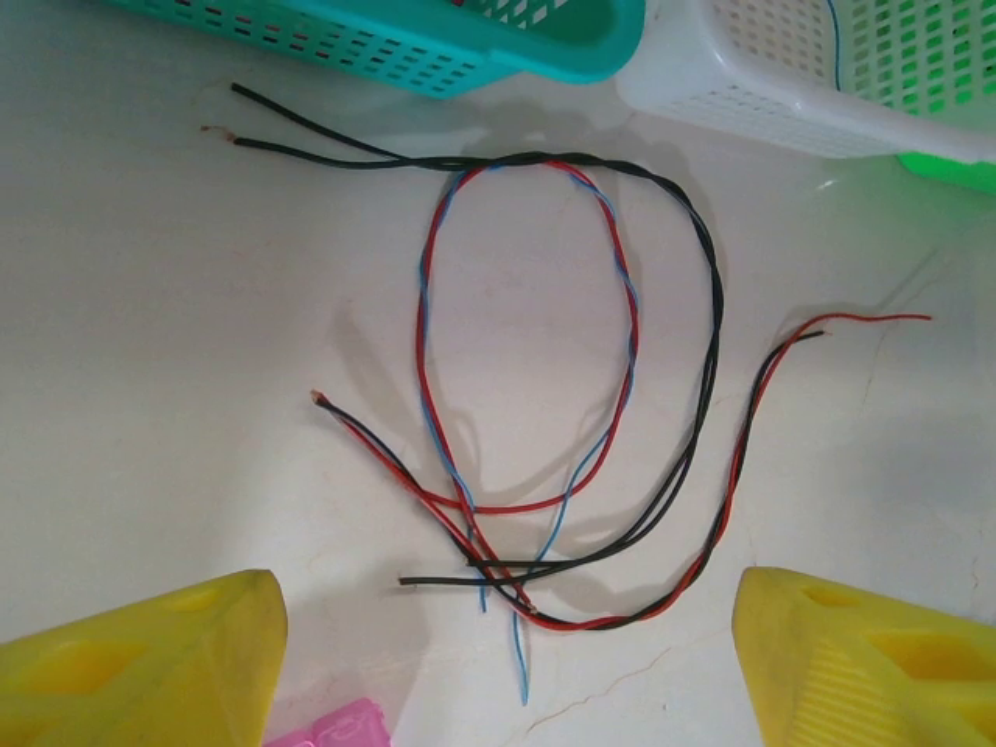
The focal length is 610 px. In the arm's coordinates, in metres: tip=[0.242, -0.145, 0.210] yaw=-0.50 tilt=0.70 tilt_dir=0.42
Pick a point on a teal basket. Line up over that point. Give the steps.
Teal basket: pixel (433, 47)
Going straight down, the gripper lands at: (306, 491)
Error right in the image ≈ 0.020 m
Error up in the image ≈ 0.147 m
Image right, in the arm's axes = (cos(yaw), sin(yaw)) = (cos(-0.50), sin(-0.50)) = (0.878, -0.479)
Image up, in the arm's axes = (-sin(yaw), cos(yaw)) = (0.479, 0.878)
Move = error right × image right + error up × image up = 0.020 × (0.878, -0.479) + 0.147 × (0.479, 0.878) = (0.088, 0.119) m
Target = tip + move = (0.242, -0.145) + (0.088, 0.119) = (0.330, -0.026) m
Distance to move = √(0.088² + 0.119²) = 0.148 m
Already lined up (within 0.02 m)? 0.148 ≥ 0.02, so no
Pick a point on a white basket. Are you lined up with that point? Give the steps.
White basket: pixel (735, 66)
Going straight down, the gripper lands at: (306, 491)
Error right in the image ≈ 0.148 m
Error up in the image ≈ 0.172 m
Image right, in the arm's axes = (cos(yaw), sin(yaw)) = (cos(-0.50), sin(-0.50)) = (0.878, -0.479)
Image up, in the arm's axes = (-sin(yaw), cos(yaw)) = (0.479, 0.878)
Move = error right × image right + error up × image up = 0.148 × (0.878, -0.479) + 0.172 × (0.479, 0.878) = (0.212, 0.080) m
Target = tip + move = (0.242, -0.145) + (0.212, 0.080) = (0.454, -0.065) m
Distance to move = √(0.212² + 0.080²) = 0.227 m
Lined up (within 0.02 m)? 0.227 ≥ 0.02, so no
